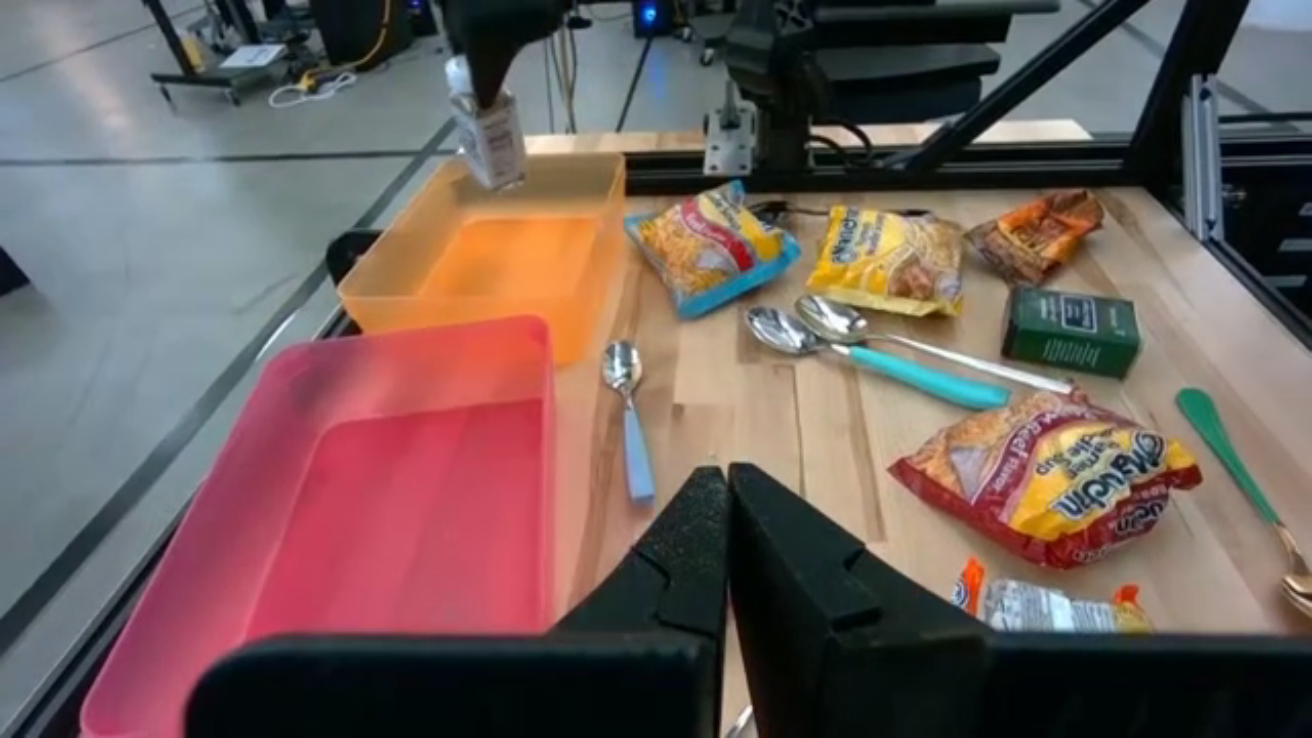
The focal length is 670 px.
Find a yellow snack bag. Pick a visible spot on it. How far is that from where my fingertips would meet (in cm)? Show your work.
Where the fingertips would meet: pixel (723, 491), depth: about 11.0 cm
Yellow snack bag: pixel (890, 253), depth: about 53.3 cm
Forward = object depth - fingertip depth = 53.3 - 11.0 = 42.3 cm
Right of the fingertips: about 17.4 cm
Down from the fingertips: about -11.7 cm
Total distance = sqrt(forward^2 + right^2 + down^2) = sqrt(42.3^2 + 17.4^2 + (-11.7)^2) = 47.2 cm
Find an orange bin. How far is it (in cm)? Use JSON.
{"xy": [484, 255], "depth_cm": 65.2}
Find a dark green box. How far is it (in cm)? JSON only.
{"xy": [1073, 331], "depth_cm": 45.4}
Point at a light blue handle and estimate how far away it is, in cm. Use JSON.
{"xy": [968, 392], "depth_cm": 44.1}
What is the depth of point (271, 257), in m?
2.603
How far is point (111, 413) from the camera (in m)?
1.967
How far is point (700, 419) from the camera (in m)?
0.460
